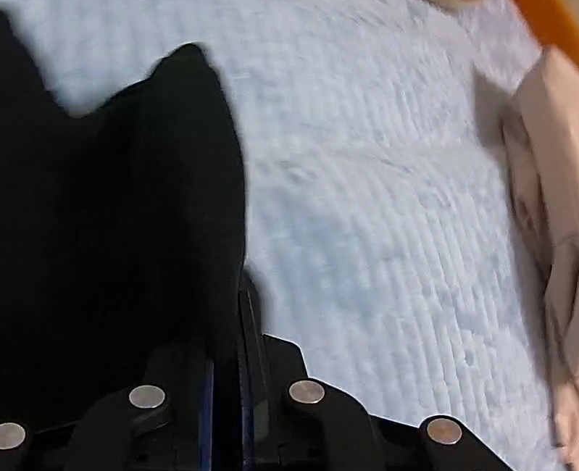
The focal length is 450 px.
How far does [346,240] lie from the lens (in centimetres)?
26.1

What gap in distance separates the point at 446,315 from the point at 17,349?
263 millimetres

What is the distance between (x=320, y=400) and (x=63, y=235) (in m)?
0.13

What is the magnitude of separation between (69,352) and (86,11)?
0.18 m

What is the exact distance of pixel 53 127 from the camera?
173mm

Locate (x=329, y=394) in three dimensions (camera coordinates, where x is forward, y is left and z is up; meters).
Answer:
(0.077, -0.008, -0.029)

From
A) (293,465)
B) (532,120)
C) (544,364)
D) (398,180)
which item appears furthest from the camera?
(532,120)

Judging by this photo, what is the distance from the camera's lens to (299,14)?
0.32 metres

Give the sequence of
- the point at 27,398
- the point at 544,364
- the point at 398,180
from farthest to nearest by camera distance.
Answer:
the point at 544,364
the point at 398,180
the point at 27,398

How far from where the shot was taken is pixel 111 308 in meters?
0.16

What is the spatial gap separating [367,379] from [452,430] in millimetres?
188

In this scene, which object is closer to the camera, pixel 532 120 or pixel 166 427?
pixel 166 427

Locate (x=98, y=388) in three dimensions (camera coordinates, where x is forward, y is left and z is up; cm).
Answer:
(14.7, 6.7, -5.7)

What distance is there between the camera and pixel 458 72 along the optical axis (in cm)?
47.5

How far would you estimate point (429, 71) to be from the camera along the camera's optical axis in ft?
1.39

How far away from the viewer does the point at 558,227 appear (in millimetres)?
413

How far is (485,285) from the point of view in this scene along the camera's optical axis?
345 millimetres

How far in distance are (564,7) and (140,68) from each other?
3.359 ft

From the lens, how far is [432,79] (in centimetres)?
42.1

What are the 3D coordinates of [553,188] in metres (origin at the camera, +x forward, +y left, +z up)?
(0.425, -0.290, 0.044)

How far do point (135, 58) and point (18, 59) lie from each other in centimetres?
6.5

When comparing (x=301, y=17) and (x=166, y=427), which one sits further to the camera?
(x=301, y=17)

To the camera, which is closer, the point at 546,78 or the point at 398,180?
the point at 398,180
